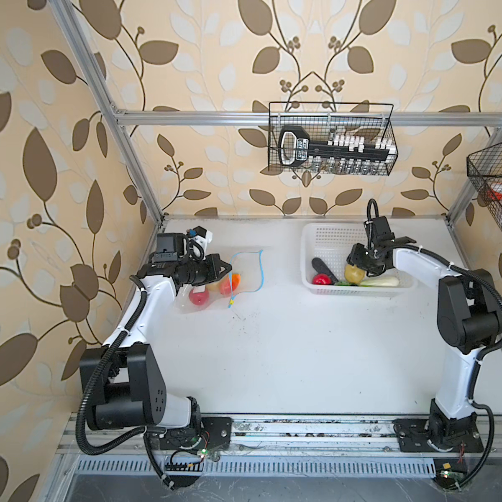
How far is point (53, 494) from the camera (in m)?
0.680
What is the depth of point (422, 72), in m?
0.848
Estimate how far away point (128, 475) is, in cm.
70.6
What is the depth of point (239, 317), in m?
0.956
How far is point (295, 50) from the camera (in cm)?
80.8
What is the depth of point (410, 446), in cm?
73.2
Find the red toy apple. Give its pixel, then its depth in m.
(199, 298), 0.949 m
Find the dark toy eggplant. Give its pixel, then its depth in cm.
(320, 267), 102.6 cm
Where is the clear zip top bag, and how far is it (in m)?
(246, 275), 1.070 m
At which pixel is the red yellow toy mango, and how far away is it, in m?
(230, 282), 0.847 m
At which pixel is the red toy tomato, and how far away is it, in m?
(321, 279), 0.970 m
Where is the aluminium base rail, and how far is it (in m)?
(254, 445), 0.739 m
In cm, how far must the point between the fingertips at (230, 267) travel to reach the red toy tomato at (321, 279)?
29.4
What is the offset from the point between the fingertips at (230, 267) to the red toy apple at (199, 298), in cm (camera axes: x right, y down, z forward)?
-11.2, 10.1, 9.3
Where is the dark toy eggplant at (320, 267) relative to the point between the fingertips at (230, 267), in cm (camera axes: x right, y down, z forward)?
26.9, 1.0, 17.1
